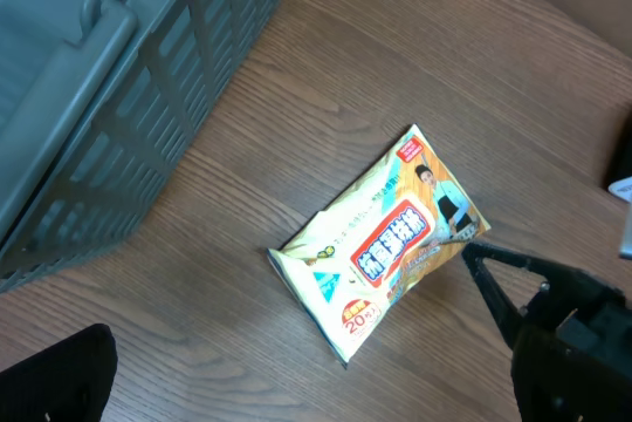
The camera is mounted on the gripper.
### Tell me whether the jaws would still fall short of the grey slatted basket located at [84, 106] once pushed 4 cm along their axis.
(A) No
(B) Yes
(B)

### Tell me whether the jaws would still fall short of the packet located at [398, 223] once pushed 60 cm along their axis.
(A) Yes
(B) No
(B)

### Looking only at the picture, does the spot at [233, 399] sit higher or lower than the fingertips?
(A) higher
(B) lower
(B)

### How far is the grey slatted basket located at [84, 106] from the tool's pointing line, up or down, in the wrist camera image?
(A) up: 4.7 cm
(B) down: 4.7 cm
(A)

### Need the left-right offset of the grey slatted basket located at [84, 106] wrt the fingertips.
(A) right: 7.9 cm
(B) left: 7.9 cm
(B)

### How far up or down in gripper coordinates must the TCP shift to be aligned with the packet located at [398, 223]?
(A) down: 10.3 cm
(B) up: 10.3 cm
(A)

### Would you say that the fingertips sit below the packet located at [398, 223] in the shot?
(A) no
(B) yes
(B)

